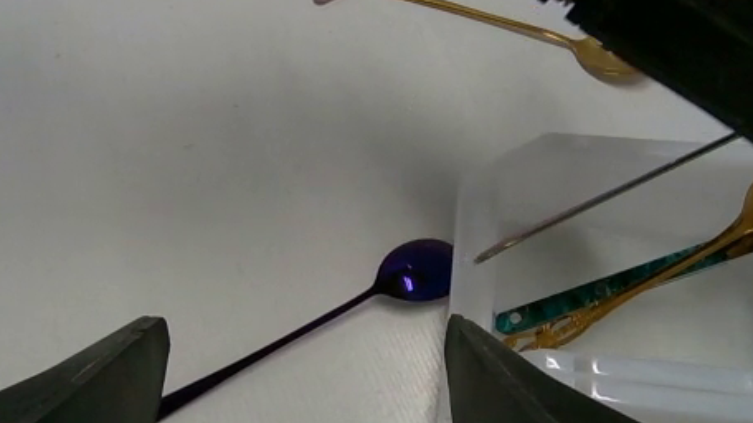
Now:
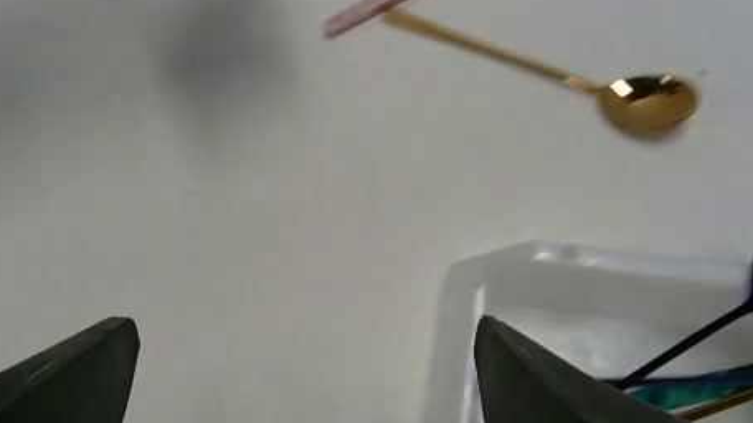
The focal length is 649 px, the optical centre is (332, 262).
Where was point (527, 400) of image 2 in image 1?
on the gripper
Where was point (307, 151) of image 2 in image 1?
[303, 104]
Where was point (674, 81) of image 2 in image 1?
hidden
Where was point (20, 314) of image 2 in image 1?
[7, 270]
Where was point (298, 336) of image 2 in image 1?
[304, 272]
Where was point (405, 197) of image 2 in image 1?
[402, 141]
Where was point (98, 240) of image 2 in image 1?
[90, 194]
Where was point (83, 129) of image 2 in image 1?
[71, 93]
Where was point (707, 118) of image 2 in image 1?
hidden
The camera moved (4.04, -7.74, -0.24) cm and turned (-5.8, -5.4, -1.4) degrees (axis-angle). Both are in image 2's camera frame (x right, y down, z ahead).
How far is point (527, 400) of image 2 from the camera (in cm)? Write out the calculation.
Same point in image 1: it moves with the camera, so can't triangulate
Depth ≈ 11.3 cm
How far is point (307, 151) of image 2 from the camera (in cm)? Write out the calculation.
Same point in image 1: (303, 104)
Lens distortion: small
Corrected for the turn = (303, 104) rotated by (5.8, 5.4, 1.4) degrees = (369, 32)
Parallax in y = 32 - 151 = -119 px
Pixels from centre = 32 - 262 = -230 px
Depth = (focal length * move down - pixels from centre * move ahead) / parallax = (649 * (-7.74) - (-230) * (-0.24)) / (-119) = (-5023.26 - 55.2) / (-119) = -5078.46 / (-119) = 42.7 cm
